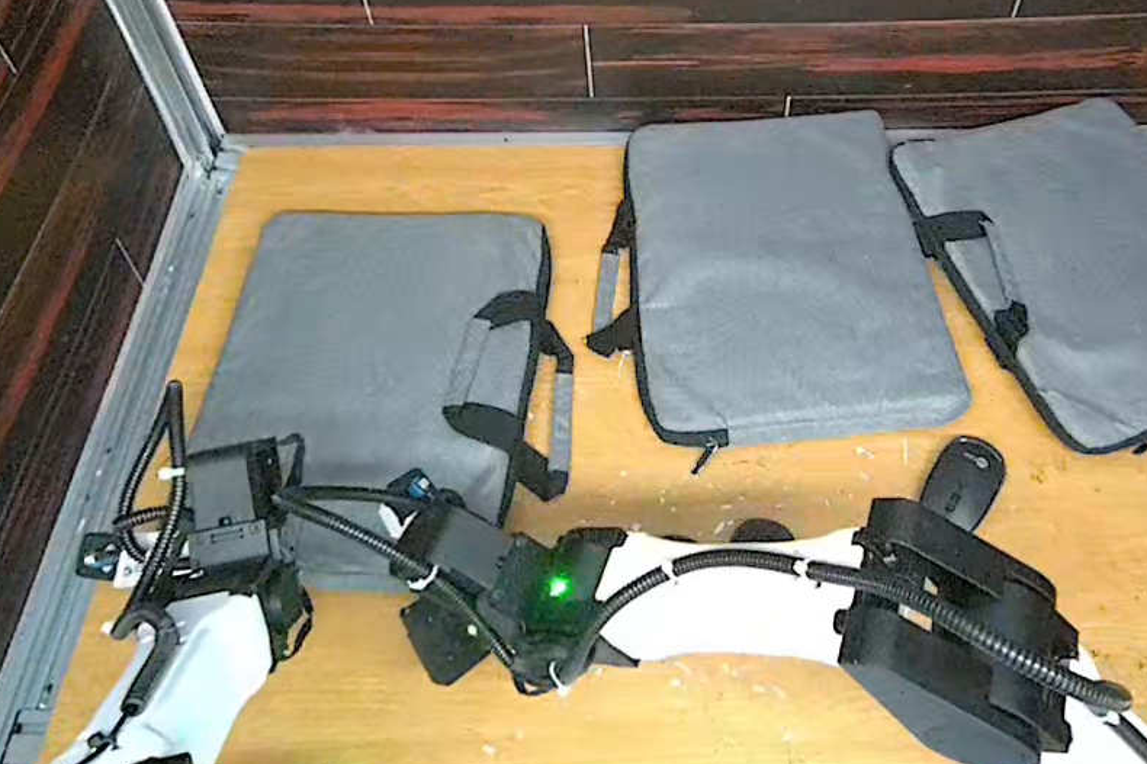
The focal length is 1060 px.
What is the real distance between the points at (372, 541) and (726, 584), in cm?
22.3
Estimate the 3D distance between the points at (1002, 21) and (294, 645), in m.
0.879
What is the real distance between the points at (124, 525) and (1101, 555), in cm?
76.8
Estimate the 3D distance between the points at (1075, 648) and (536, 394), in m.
0.550
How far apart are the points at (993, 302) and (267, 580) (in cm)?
70.0
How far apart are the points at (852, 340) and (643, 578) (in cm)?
44.8
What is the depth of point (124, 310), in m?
1.113
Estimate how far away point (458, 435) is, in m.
0.921
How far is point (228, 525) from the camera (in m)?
0.693
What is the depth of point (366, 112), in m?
1.229
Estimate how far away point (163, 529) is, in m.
0.689
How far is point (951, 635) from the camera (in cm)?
55.0
